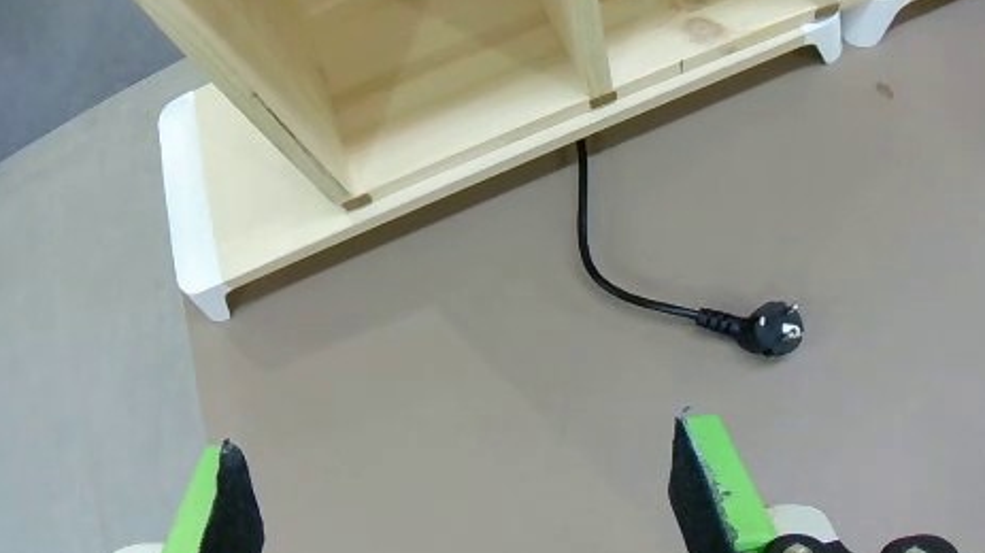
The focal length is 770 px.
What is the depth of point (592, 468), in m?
0.50
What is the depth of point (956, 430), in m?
0.45
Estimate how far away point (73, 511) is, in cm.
116.9
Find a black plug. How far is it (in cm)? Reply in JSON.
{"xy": [773, 332], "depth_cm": 47.8}
